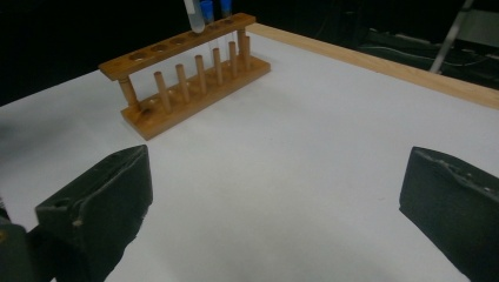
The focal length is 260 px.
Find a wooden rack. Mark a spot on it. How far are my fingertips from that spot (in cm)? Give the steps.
Where the fingertips would meet: at (269, 155), depth ≈ 11.2 cm
Wooden rack: at (153, 114), depth ≈ 34.4 cm
Forward = object depth − fingertip depth = 34.4 − 11.2 = 23.2 cm
Right of the fingertips ≈ -13.8 cm
Down from the fingertips ≈ -4.2 cm
Straight-line distance = √(forward² + right² + down²) = √(23.2² + (-13.8)² + (-4.2)²) = 27.3 cm
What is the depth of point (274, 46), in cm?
51.9
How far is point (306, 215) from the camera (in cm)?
24.3
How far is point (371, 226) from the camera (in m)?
0.233
